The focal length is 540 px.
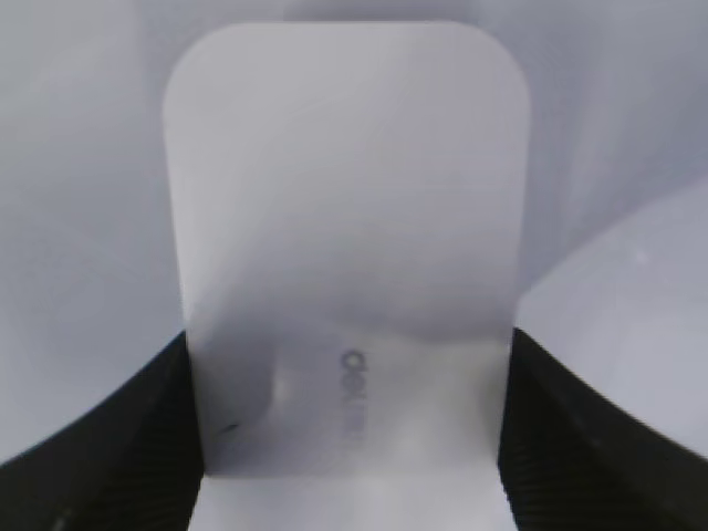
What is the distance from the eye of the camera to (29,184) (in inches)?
5.72

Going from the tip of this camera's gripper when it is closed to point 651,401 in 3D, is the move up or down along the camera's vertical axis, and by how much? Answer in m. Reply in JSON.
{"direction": "down", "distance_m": 0.026}

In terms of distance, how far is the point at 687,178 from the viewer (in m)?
0.15

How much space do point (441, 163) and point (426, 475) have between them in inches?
2.45

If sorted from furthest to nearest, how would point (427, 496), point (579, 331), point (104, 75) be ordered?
1. point (579, 331)
2. point (104, 75)
3. point (427, 496)

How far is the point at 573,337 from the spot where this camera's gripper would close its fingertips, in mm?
85

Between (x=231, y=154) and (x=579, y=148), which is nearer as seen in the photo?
(x=231, y=154)

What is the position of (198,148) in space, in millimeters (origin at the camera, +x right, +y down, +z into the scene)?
(-26, -16, 88)

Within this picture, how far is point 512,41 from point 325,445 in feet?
0.35

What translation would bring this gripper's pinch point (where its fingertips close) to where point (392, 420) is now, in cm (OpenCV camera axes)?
(0.8, 0.8, -1.8)

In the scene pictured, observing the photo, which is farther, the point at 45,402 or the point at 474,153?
the point at 45,402

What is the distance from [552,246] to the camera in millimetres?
159

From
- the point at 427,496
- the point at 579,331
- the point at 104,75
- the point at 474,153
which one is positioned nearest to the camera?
the point at 474,153

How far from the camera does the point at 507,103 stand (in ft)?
0.28

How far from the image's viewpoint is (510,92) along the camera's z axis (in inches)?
3.40

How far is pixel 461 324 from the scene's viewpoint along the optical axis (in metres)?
0.10

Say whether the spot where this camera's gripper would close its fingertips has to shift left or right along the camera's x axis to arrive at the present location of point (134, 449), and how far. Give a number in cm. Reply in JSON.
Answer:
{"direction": "left", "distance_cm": 3.0}

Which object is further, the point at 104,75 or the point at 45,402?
the point at 45,402

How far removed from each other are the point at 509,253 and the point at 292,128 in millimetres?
42

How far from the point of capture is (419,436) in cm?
10.5

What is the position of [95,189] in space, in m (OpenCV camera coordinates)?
(-0.070, -0.015, 0.146)

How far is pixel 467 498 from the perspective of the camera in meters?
0.11

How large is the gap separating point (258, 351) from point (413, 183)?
41 mm

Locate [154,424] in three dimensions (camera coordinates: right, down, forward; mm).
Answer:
(-31, 28, 84)

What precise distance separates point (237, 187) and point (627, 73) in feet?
0.36

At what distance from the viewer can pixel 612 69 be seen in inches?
5.56

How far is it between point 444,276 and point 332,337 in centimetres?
2.3
